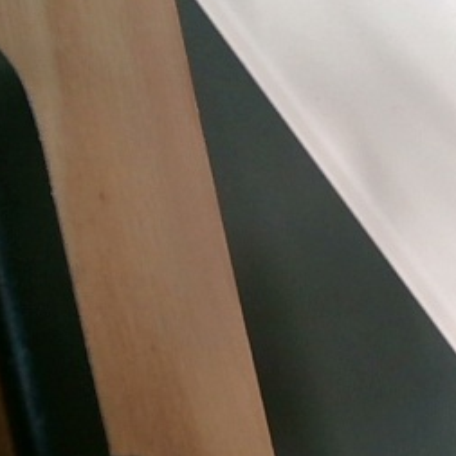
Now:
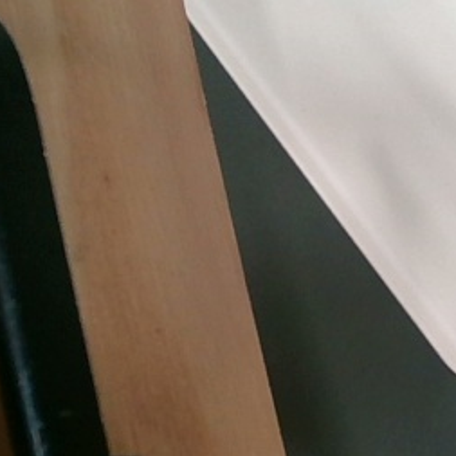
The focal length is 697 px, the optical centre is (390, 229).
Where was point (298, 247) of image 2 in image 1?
[306, 238]
